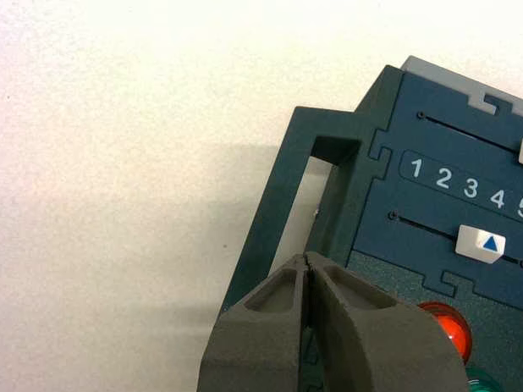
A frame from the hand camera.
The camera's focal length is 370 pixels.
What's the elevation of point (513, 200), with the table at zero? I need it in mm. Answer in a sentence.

Point (513, 200) is 87 millimetres above the table.

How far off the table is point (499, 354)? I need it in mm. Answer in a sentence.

Relative to the table, the height of point (499, 354) is 87 millimetres.

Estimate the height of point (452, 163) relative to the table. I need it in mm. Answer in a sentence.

Relative to the table, the height of point (452, 163) is 87 millimetres.

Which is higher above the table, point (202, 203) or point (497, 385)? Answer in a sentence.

Of point (202, 203) and point (497, 385), point (497, 385) is higher.

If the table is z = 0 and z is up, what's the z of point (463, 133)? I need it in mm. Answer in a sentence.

Measured up from the table, point (463, 133) is at 87 millimetres.

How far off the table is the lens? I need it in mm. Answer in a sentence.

The camera is 254 millimetres above the table.

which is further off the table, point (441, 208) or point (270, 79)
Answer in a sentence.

Of point (441, 208) and point (270, 79), point (441, 208) is higher.

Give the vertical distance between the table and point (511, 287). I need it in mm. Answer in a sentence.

Relative to the table, the height of point (511, 287) is 87 millimetres.

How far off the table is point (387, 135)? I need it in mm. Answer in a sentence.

Measured up from the table, point (387, 135) is at 88 millimetres.

